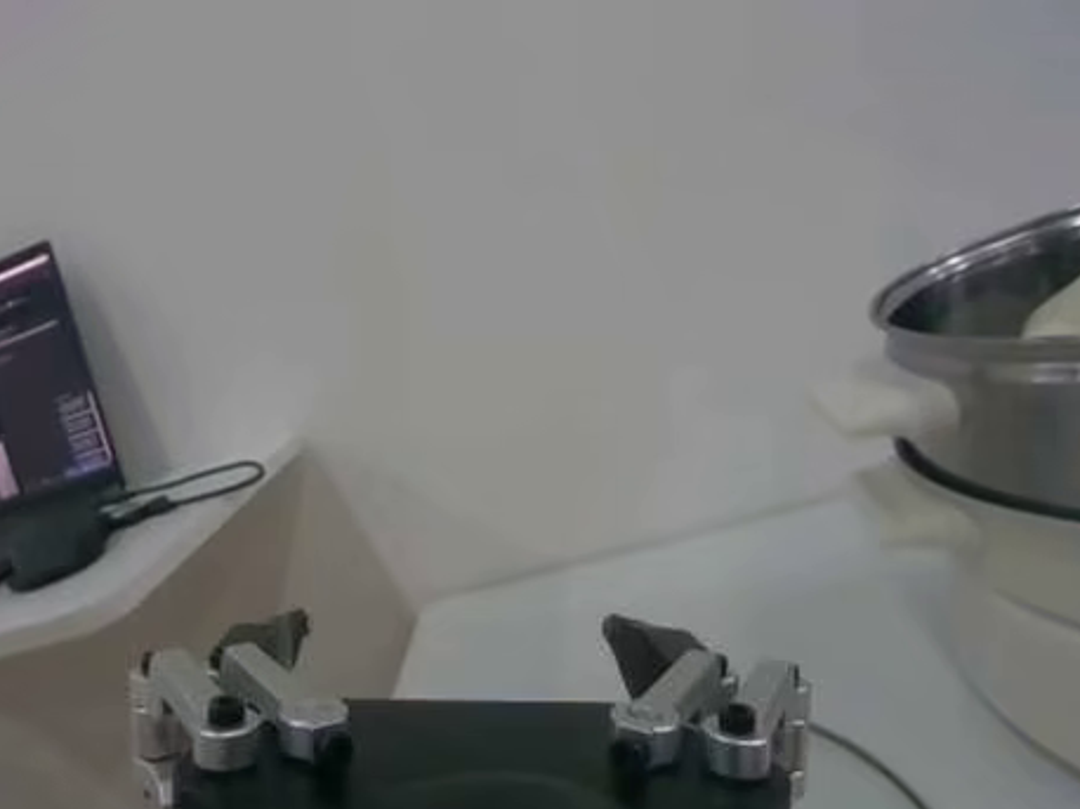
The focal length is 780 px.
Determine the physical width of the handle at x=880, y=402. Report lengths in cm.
roughly 6.4cm
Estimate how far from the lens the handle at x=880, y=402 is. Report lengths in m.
roughly 0.353m
